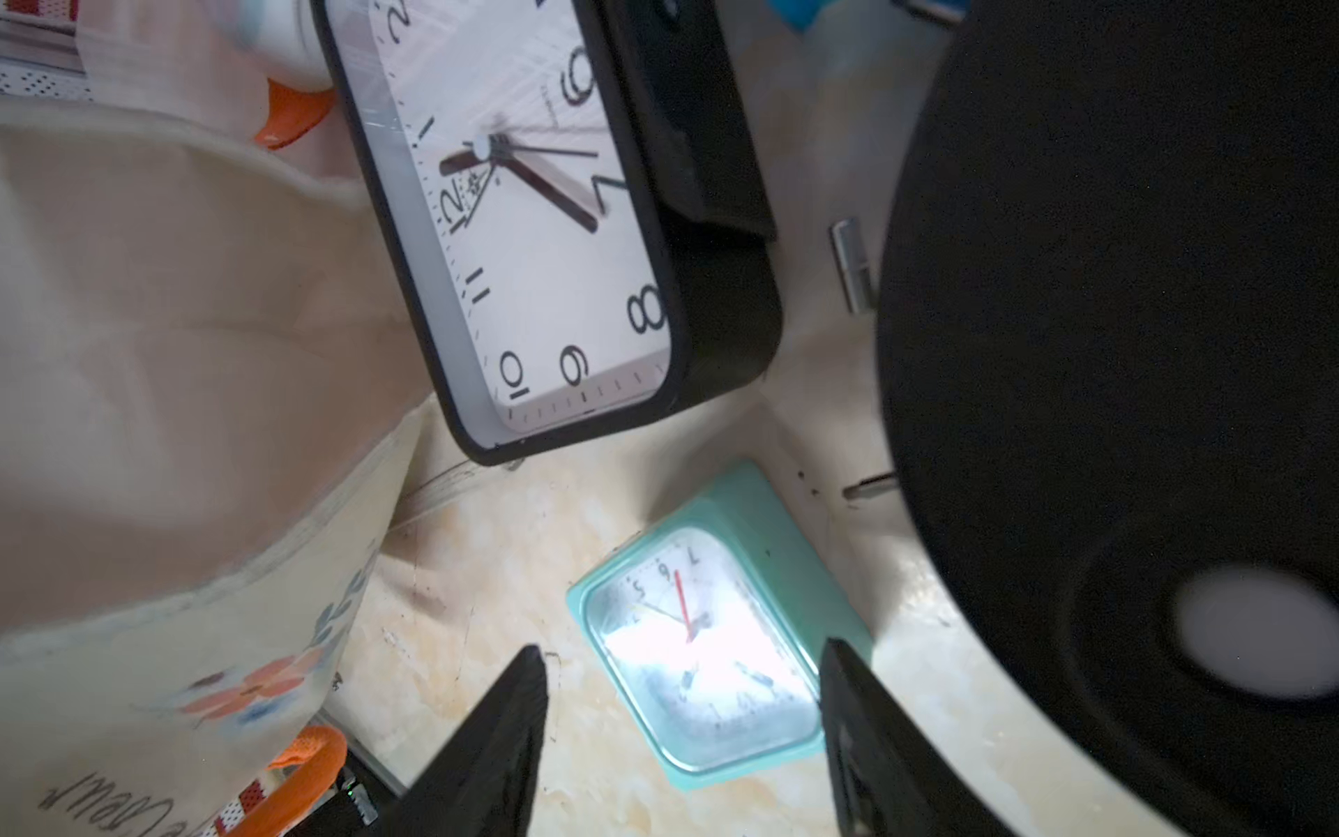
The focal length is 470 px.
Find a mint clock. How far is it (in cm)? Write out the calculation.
Location: (710, 637)
Endpoints: (629, 710), (834, 576)
Apparent span = √((834 - 629)² + (710 - 576)²) = 245 px
Physical span ≈ 6.3 cm
Depth = focal length · physical span / apparent span = 470 · 6.3 / 245 = 12.1 cm
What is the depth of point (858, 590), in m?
0.124
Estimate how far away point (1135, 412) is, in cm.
5.0
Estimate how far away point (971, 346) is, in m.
0.056
